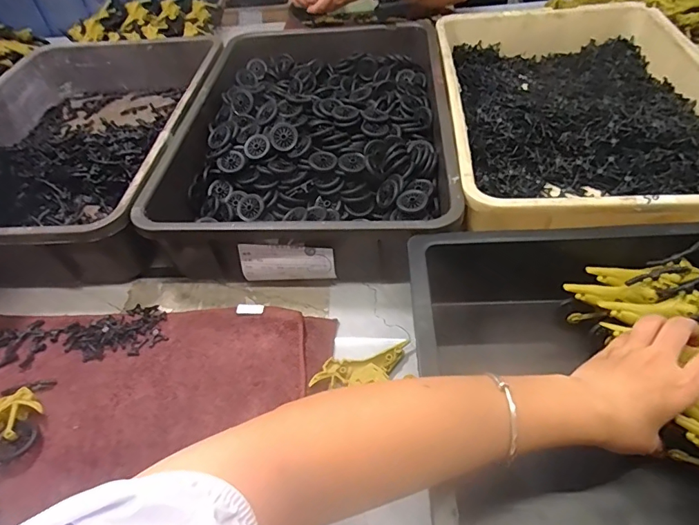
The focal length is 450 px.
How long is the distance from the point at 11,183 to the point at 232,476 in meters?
0.615

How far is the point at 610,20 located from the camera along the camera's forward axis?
0.761 m

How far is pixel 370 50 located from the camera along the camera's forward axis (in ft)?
2.552

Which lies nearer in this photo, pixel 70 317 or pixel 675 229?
pixel 675 229

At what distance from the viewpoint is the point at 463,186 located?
47.9cm

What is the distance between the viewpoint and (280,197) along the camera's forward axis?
58.8 centimetres

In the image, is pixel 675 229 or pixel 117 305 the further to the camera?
pixel 117 305

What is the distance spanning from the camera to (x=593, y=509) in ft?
1.177

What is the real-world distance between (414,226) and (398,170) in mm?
153

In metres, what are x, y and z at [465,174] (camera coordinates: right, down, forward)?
(0.126, -0.096, 0.491)

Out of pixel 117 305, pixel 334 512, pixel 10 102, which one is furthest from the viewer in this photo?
pixel 10 102

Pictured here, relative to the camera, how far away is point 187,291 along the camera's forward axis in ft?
1.781

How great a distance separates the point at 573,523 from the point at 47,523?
363 millimetres

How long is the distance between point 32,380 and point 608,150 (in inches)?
28.17

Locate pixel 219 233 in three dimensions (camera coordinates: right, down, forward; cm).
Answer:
(-13.8, -3.0, 48.1)

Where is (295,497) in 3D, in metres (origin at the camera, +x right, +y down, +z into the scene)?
(-0.025, 0.108, 0.208)

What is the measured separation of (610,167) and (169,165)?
1.825 feet

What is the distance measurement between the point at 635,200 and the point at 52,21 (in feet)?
4.286

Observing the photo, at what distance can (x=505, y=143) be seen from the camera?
0.623 m

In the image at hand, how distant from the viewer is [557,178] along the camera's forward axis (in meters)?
0.599

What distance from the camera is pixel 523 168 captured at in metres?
0.615

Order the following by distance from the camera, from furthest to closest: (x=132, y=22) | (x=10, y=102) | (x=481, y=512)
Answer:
(x=132, y=22) > (x=10, y=102) > (x=481, y=512)

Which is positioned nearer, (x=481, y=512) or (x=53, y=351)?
(x=481, y=512)
